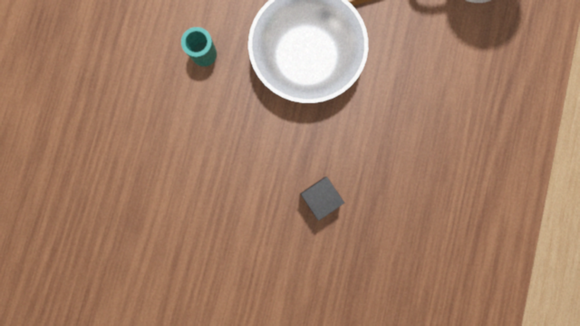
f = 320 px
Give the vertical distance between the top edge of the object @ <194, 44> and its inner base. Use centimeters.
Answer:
Roughly 2.6 cm
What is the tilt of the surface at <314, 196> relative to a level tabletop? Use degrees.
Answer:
Roughly 0 deg
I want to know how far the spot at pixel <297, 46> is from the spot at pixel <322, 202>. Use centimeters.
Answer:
Roughly 18.0 cm
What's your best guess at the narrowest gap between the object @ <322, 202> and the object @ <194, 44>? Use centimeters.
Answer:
Roughly 17.9 cm
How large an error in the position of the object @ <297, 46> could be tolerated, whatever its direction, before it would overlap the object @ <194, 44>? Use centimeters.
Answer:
Roughly 4.0 cm
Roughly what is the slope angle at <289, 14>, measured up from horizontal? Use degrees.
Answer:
Roughly 40 deg
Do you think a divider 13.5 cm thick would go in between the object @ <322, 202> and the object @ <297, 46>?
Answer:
No
